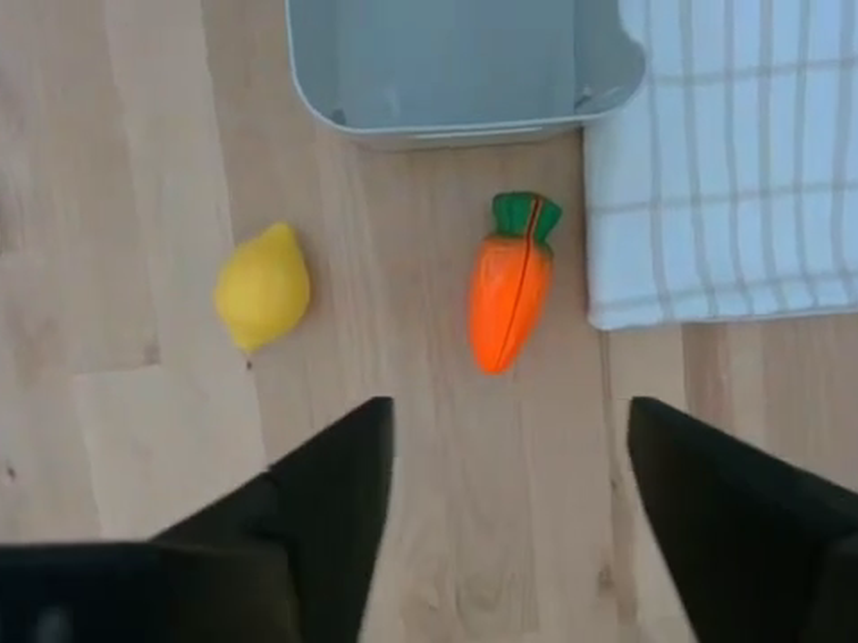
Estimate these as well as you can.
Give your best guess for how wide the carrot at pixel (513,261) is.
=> 0.035m
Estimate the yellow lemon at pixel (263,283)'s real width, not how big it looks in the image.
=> I'd put it at 0.045m.
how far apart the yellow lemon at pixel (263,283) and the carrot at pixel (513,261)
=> The distance is about 0.115m.
